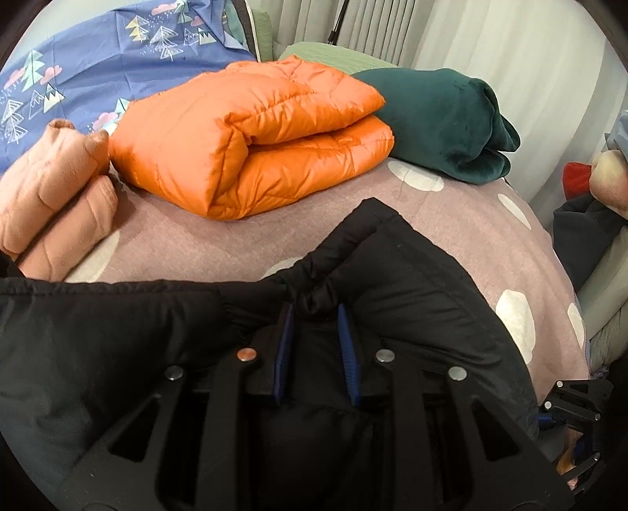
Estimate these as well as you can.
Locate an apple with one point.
I can't find the apple in this picture.
How far into the scene is the spot at x=462, y=428, counting from the camera? Roughly is fine.
In camera coordinates, the spot at x=462, y=428 has a depth of 4 cm.
Locate an orange puffer jacket and estimate the distance from the camera (cm).
x=255, y=138, 14 cm
How far away does the pink bed sheet at x=451, y=220 sit from the point where this was shot? Roughly is fine.
The camera is separated from the pink bed sheet at x=451, y=220 by 22 cm.
Is the dark green fleece located more distant from the camera compared to the spot at x=448, y=359? Reply YES or NO.
YES.
Check which of the spot at x=178, y=226 and the spot at x=431, y=228 is farther from the camera.
Comparing the spot at x=178, y=226 with the spot at x=431, y=228, the object at greater depth is the spot at x=431, y=228.
